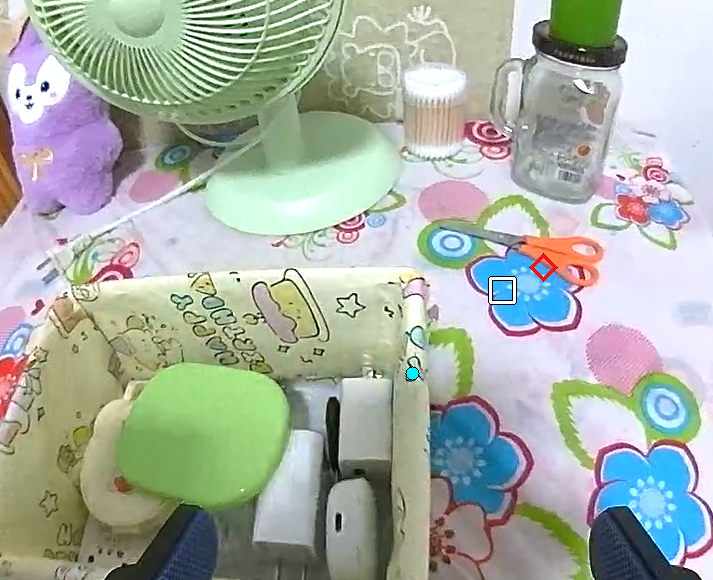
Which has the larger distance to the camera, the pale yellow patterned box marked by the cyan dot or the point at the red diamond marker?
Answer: the point at the red diamond marker
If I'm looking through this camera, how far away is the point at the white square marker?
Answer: 36.1 cm
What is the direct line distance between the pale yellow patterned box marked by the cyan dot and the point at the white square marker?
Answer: 17.6 cm
